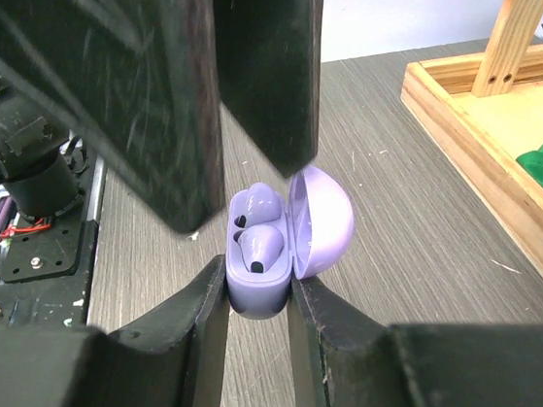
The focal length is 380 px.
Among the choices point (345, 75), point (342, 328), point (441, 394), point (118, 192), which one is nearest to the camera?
point (441, 394)

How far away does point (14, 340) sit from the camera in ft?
0.107

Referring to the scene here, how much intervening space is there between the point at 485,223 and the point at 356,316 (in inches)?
13.68

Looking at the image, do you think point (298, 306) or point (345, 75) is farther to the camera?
point (345, 75)

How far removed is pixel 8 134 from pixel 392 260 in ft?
1.142

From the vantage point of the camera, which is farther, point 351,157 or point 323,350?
point 351,157

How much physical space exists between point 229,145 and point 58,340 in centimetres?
46.1

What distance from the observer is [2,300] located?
1.099 ft

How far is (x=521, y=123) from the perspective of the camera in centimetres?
48.1

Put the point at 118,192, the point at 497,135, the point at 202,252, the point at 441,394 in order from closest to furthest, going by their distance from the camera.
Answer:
the point at 441,394 → the point at 202,252 → the point at 118,192 → the point at 497,135

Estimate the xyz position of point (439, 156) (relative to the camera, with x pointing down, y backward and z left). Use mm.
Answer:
(-54, -450, -196)

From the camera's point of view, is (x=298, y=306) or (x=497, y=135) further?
(x=497, y=135)

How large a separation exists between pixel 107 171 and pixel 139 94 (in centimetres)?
43.6

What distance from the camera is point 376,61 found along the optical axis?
24.47 inches

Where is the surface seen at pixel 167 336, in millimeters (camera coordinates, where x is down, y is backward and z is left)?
(26, -72, 20)

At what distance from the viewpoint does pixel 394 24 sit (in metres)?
0.671

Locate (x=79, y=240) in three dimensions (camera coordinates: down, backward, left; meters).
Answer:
(0.037, -0.379, 0.194)

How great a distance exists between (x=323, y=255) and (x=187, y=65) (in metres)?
0.064

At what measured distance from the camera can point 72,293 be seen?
1.117ft

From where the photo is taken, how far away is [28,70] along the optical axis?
0.073 m

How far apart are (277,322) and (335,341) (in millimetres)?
259

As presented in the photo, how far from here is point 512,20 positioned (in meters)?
0.456

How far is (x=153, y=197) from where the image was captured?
77 millimetres
